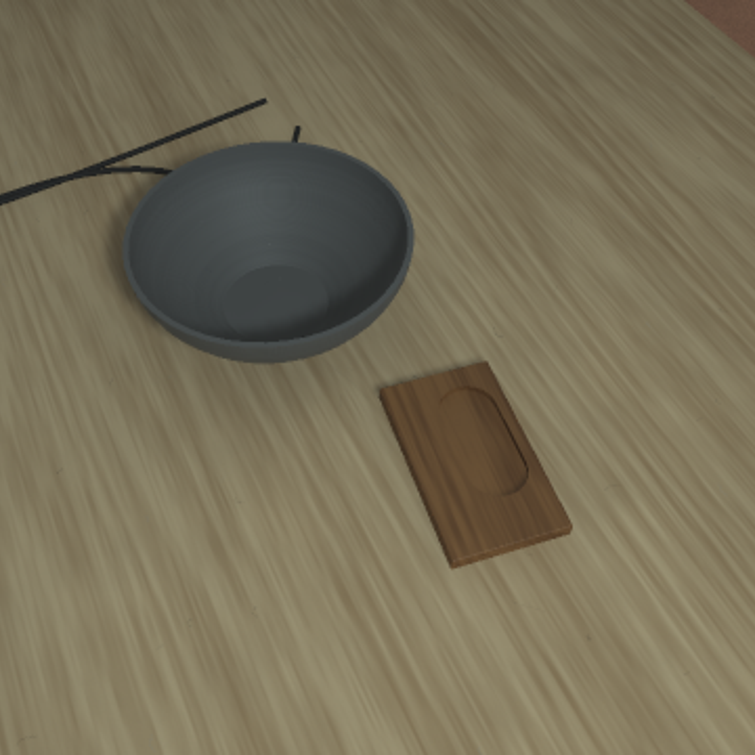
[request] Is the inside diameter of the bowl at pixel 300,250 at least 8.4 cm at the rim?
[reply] yes
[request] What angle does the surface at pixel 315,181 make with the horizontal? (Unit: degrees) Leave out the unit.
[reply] 60
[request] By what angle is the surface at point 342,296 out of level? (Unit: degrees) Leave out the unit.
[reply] 35
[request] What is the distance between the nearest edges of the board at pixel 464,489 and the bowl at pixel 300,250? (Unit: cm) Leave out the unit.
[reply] 3.1
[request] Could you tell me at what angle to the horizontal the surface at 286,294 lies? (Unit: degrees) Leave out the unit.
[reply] 0
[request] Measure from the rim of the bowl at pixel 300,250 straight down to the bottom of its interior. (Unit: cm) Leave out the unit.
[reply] 5.4
